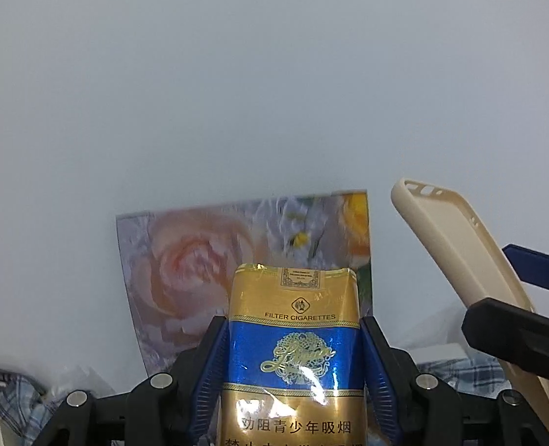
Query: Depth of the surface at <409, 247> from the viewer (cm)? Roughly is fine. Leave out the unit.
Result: 42
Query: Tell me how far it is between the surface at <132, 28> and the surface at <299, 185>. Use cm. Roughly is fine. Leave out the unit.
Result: 29
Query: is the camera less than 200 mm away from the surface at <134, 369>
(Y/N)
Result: N
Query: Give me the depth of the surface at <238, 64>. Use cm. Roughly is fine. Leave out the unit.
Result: 31
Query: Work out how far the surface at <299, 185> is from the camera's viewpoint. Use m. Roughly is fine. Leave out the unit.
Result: 0.36
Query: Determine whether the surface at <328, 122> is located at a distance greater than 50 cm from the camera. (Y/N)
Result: N
